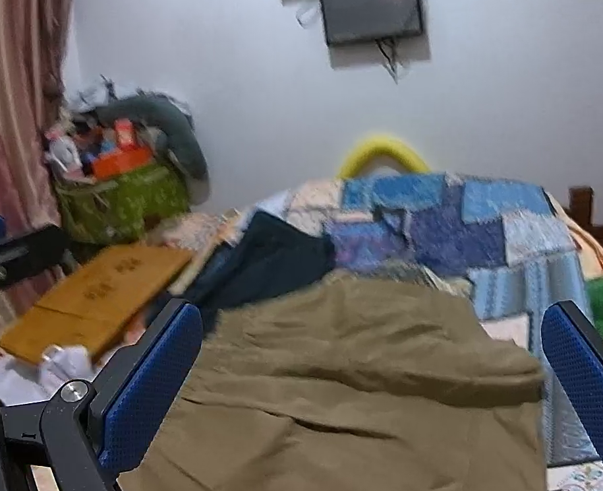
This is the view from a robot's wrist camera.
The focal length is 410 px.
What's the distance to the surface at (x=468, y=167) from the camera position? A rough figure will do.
Approximately 5 feet.
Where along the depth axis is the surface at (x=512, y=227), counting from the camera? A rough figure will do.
Estimated at 2 feet.
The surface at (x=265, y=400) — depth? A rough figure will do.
I'd say 1 foot.
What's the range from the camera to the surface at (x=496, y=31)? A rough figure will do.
The camera is 4 feet from the surface at (x=496, y=31).
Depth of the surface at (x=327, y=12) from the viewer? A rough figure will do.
5 feet from the camera.
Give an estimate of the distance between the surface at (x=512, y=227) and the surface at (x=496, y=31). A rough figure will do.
Estimated: 4 feet.
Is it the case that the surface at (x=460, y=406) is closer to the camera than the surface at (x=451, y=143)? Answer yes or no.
Yes
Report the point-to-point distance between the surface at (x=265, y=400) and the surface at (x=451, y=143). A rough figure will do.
The distance is about 5 feet.
